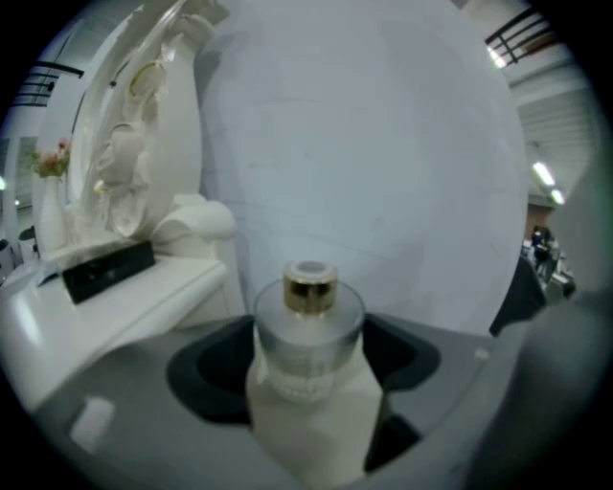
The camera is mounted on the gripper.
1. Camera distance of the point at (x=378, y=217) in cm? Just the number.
13.2
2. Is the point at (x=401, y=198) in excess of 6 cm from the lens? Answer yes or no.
yes
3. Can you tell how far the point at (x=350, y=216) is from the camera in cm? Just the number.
13.2
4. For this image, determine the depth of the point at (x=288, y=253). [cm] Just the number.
14.2
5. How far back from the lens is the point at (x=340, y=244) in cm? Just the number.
13.9
